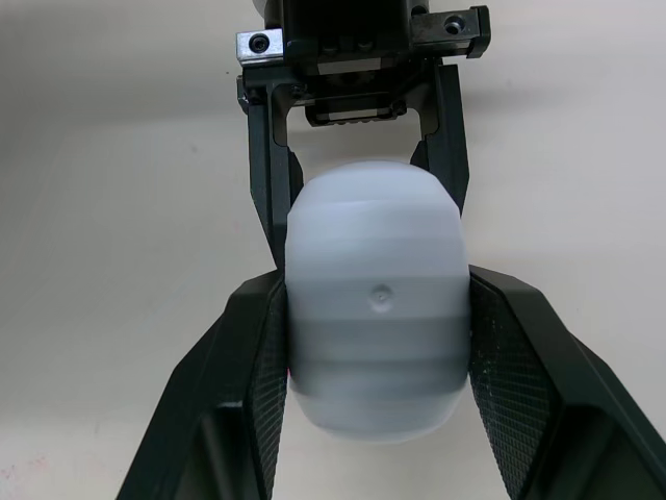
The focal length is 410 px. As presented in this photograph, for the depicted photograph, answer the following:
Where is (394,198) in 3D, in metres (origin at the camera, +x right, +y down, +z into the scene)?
(0.012, -0.011, 0.085)

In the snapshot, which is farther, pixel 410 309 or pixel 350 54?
pixel 350 54

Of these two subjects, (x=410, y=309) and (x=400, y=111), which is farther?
(x=400, y=111)

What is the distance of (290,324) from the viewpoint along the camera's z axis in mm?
88

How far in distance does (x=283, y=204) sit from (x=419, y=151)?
5.3cm

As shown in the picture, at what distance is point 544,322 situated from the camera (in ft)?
0.22

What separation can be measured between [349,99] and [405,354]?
0.11 meters

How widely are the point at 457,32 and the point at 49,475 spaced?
24.6cm

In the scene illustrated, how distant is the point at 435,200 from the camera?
0.09 m

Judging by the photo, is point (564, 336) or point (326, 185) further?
point (326, 185)

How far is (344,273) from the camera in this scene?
0.08 meters

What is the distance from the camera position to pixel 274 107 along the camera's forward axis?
143 mm

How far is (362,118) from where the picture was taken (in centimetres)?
17.2

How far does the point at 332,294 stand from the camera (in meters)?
0.08

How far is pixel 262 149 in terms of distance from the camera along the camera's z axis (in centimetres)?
14.4

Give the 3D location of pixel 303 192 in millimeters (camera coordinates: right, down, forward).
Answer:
(-8, -14, 96)

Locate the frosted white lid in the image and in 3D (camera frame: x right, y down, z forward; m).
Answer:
(375, 344), at (0.008, 0.019, 0.083)
